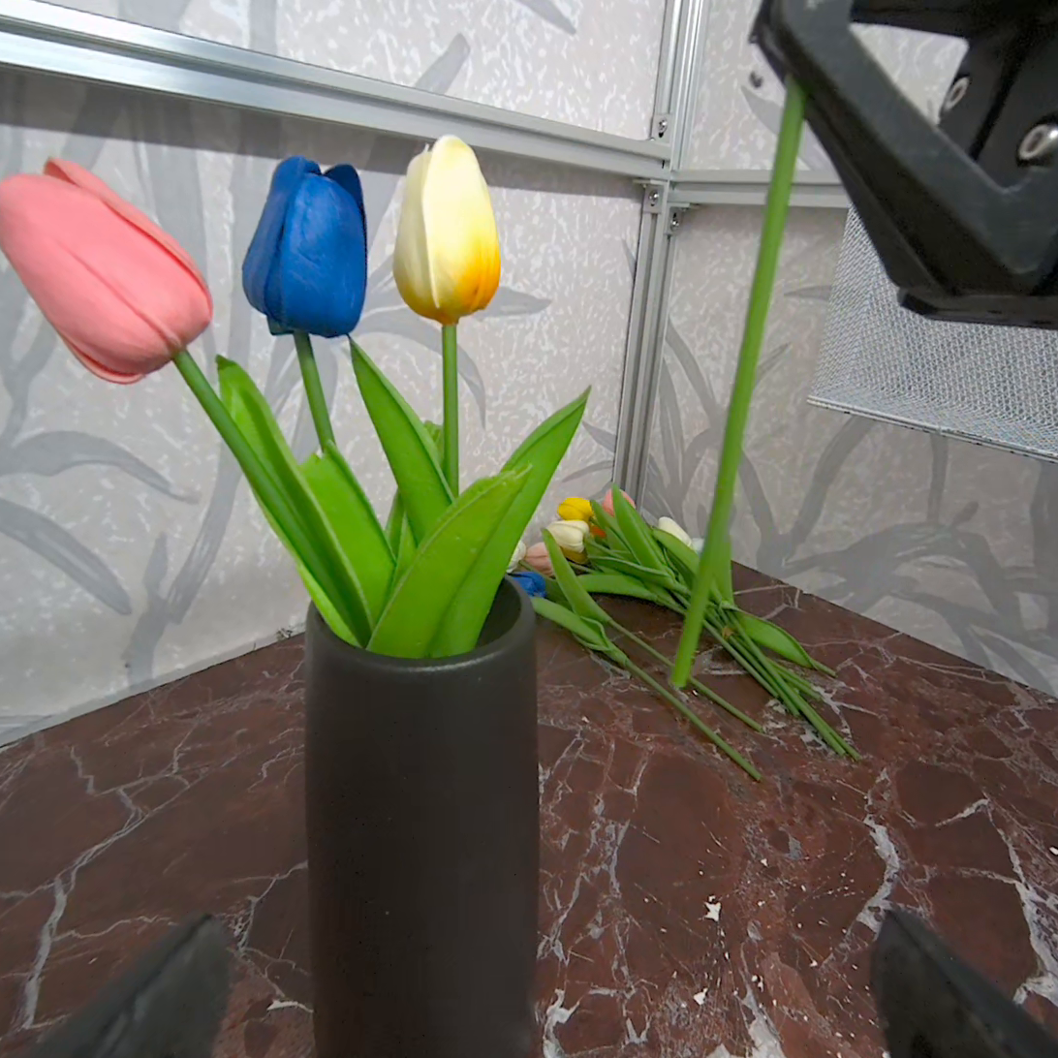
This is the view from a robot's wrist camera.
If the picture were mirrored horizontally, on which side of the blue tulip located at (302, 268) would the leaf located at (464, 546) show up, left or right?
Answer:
Left.
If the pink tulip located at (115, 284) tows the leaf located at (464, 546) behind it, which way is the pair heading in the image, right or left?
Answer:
Left.
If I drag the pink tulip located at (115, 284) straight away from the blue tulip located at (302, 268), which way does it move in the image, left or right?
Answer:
Left.
